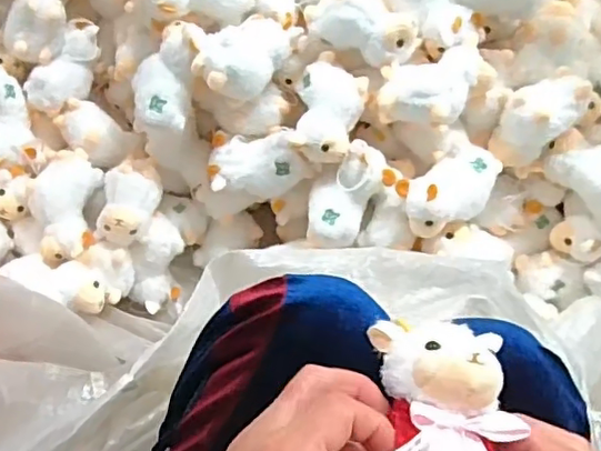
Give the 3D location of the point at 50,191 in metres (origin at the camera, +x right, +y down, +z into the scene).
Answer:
(-0.288, -0.039, 0.711)

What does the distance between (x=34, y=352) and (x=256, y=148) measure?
327 millimetres

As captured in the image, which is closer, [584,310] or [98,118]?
[584,310]

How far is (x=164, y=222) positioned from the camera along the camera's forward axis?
0.77 metres

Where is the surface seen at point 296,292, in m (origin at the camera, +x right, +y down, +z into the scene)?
(-0.003, 0.041, 0.391)

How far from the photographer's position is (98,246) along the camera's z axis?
2.364 ft

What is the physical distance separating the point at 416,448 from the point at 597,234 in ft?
1.73

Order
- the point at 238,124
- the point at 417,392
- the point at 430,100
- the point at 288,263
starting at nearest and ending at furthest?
the point at 417,392 < the point at 288,263 < the point at 430,100 < the point at 238,124

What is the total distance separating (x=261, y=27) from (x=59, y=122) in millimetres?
277

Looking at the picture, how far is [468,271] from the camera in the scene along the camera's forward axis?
513mm

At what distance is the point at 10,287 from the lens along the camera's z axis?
530 mm

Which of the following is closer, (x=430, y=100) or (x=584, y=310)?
(x=584, y=310)

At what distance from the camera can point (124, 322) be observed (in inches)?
29.70

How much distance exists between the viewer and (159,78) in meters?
0.69

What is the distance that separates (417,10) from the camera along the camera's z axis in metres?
0.72

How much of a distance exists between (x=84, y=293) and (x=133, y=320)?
10.5 cm

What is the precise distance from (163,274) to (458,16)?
1.464ft

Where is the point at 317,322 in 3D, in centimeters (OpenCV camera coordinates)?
(0.9, 5.8, 37.8)

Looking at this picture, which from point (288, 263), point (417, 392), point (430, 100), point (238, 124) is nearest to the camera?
point (417, 392)

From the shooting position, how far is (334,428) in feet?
0.97

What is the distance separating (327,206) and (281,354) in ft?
1.20

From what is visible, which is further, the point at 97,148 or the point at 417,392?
the point at 97,148

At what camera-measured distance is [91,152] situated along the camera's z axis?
0.76 meters
